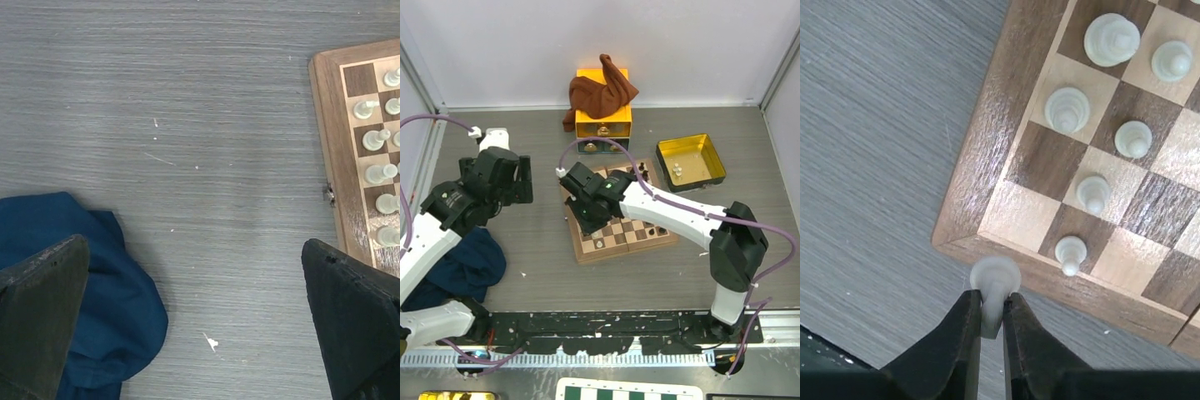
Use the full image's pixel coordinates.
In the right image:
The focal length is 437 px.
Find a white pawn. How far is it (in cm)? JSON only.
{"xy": [1070, 252], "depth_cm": 22.0}
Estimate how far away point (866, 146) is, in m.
0.242
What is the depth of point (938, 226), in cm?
23.0
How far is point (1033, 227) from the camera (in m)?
0.221
